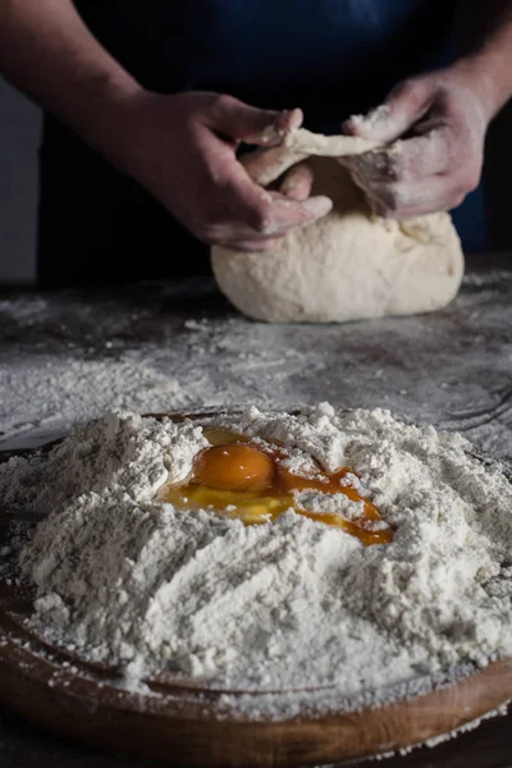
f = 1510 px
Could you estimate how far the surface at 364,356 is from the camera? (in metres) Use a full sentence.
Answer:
From the viewpoint of this photo, the surface at 364,356 is 1.27 m away.
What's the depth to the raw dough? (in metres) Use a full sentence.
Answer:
The depth of the raw dough is 1.33 m.
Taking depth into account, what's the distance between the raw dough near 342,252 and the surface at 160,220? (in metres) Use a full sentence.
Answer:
As the crow flies, the raw dough near 342,252 to the surface at 160,220 is 0.27 m.
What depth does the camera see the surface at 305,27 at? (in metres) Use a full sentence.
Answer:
The estimated depth of the surface at 305,27 from the camera is 1.39 m.
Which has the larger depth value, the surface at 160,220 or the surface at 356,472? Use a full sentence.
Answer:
Between the surface at 160,220 and the surface at 356,472, the one lying at greater depth is the surface at 160,220.
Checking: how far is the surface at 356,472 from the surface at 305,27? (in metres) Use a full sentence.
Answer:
As the crow flies, the surface at 356,472 to the surface at 305,27 is 0.60 m.
